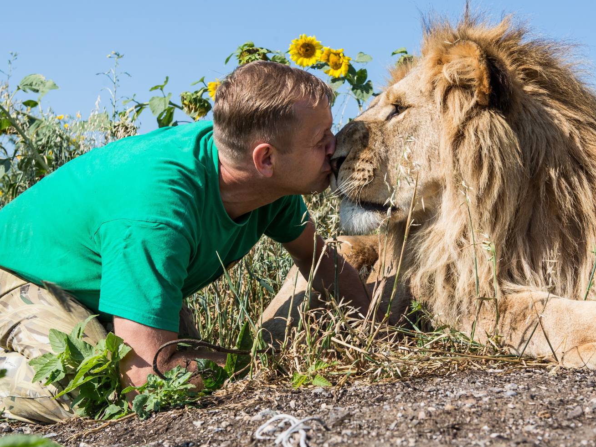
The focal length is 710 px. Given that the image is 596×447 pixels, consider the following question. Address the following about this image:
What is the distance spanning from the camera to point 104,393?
8.73ft

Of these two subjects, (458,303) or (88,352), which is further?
(458,303)

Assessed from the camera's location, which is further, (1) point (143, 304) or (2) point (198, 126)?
(2) point (198, 126)

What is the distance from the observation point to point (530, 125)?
3153mm

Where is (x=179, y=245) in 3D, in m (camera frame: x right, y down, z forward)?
(-0.46, 0.09, 2.81)

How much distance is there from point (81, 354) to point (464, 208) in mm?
1715

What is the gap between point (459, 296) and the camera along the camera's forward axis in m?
3.19

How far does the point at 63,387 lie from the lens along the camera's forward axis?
112 inches

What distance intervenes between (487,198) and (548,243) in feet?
1.17

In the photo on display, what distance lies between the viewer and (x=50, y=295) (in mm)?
3277

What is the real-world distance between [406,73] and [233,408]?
209 centimetres

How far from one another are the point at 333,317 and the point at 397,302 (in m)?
0.96

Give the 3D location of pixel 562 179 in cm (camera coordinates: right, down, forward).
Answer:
(118, -20, 314)

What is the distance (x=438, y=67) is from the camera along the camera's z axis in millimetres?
3308

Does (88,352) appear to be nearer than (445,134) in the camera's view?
Yes

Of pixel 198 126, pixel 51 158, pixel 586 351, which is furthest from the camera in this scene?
pixel 51 158

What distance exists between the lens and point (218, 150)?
3.31 m

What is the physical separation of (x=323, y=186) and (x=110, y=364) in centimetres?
138

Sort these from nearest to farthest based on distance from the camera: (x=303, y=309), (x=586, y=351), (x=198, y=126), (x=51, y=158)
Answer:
(x=586, y=351) → (x=303, y=309) → (x=198, y=126) → (x=51, y=158)

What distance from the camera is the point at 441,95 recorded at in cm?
320

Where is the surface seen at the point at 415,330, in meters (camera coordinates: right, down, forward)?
(0.49, 0.44, 2.93)

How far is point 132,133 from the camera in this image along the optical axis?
4.77 meters

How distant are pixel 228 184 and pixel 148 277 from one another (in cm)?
79
